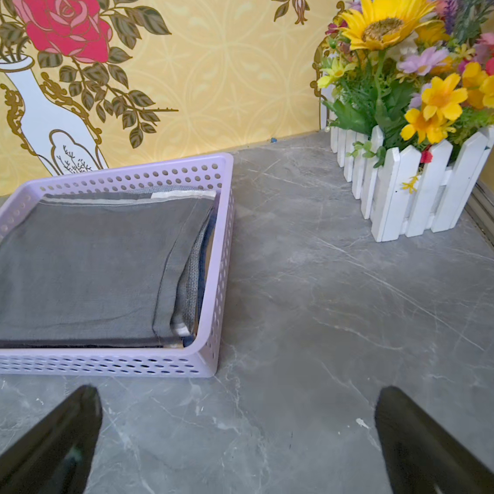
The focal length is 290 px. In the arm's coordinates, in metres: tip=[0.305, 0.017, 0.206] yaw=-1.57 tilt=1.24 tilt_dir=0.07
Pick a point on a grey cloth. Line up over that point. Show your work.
Grey cloth: pixel (76, 281)
Spot straight below the gripper: (280, 484)
Gap right in the picture ≈ -0.202 m
Gap up in the picture ≈ 0.160 m
Picture right, in the arm's axes = (cos(yaw), sin(yaw)) = (cos(-1.57), sin(-1.57)) = (0.001, -1.000)
Picture up, in the arm's axes = (-sin(yaw), cos(yaw)) = (1.000, 0.001)
Move = gap right × picture right + gap up × picture up = -0.202 × (0.001, -1.000) + 0.160 × (1.000, 0.001) = (0.160, 0.202) m
Target = tip + move = (0.305, 0.017) + (0.160, 0.202) = (0.465, 0.219) m
Distance to move = √(0.160² + 0.202²) = 0.258 m
Lined up to begin with (within 0.02 m)? 0.258 ≥ 0.02, so no
